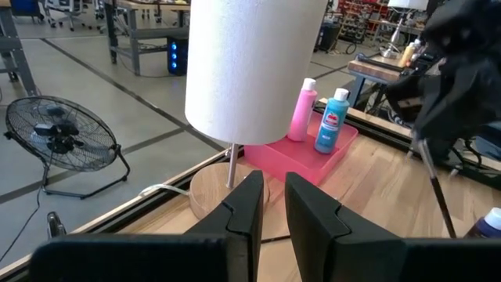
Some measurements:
How far off is the pink tray at 286,161 from whoever took this picture? (in centimeters)
50.5 centimeters.
Exercise: find the lateral displacement from the fingertips to the pink tray at 286,161. (in centimeters)
5.6 centimeters right.
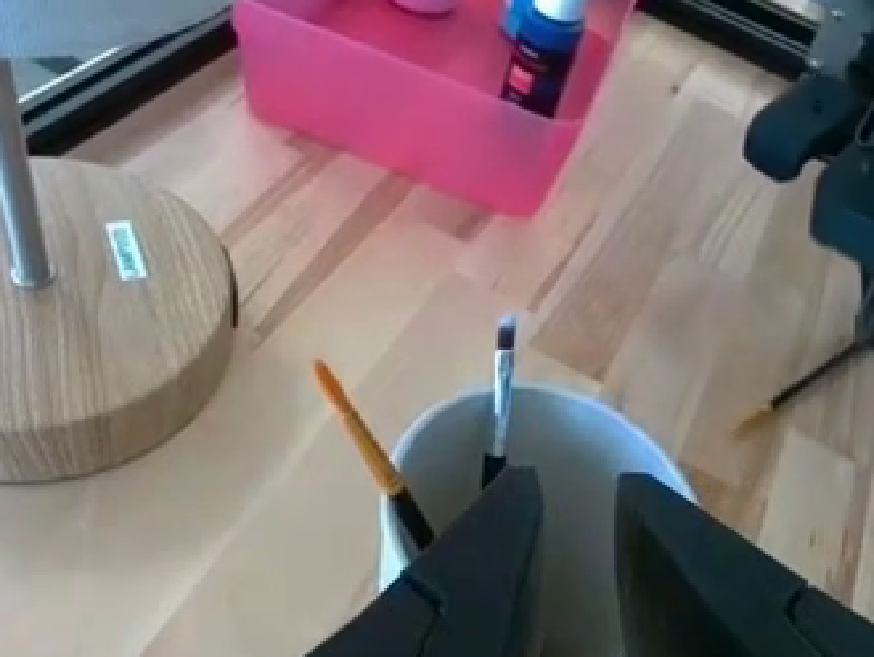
How far off is the white cup at 578,443 from whoever took this picture? (in centimeters)
24.6 centimeters.
Exercise: find the lateral displacement from the fingertips to the paintbrush at 382,470. (in centimeters)
3.7 centimeters left.
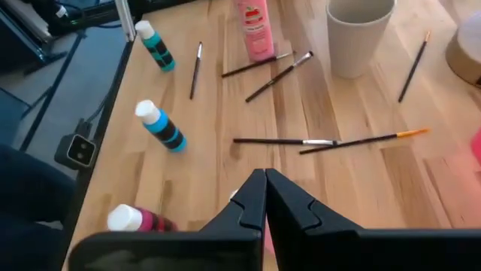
How far off is the pink bottle at 259,29 from whoever took this picture? (in centimeters)
39.6 centimeters.
Exercise: find the lateral displacement from the fingertips to the teal paint bottle at 152,41. (in centimeters)
18.1 centimeters left.
